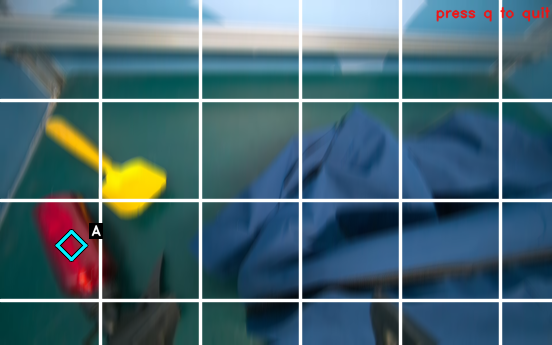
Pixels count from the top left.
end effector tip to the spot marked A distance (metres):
0.24
